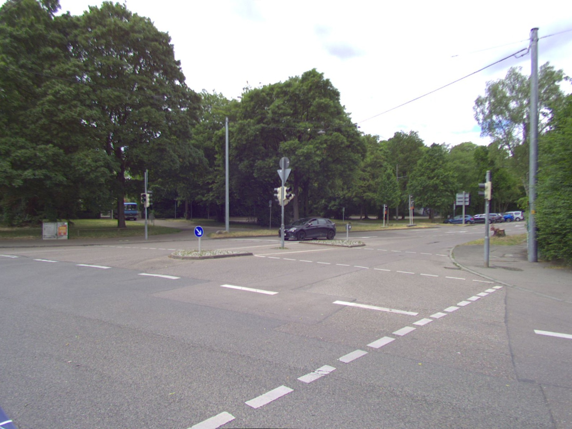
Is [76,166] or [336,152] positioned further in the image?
[336,152]

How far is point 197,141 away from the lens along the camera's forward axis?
1556 inches

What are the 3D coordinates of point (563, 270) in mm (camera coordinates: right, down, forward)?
(9078, 1772, 12482)

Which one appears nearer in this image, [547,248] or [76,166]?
[547,248]

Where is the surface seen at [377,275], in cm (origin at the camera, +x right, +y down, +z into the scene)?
(253, 166, 1019)

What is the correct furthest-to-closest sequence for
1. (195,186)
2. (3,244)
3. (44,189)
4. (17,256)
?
(195,186)
(44,189)
(3,244)
(17,256)

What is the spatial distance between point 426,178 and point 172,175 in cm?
3772

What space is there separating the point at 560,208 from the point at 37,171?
24651 millimetres

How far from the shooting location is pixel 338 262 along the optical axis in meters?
12.9

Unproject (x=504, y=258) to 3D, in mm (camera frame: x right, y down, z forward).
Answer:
(9400, 1852, 16204)

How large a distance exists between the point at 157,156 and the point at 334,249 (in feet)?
47.0

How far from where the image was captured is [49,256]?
1353 centimetres

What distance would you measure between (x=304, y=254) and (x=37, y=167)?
16.6m

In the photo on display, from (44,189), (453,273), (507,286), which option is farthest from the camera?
(44,189)

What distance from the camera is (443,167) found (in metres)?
53.3

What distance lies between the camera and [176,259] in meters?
12.6

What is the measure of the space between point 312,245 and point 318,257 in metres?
5.96

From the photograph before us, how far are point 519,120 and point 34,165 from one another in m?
34.5

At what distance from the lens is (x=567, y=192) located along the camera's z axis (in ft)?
41.6

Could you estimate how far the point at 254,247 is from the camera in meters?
17.7

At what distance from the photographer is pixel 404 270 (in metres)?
11.7

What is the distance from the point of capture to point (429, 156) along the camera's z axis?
54.4 m

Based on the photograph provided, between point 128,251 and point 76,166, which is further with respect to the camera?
point 76,166
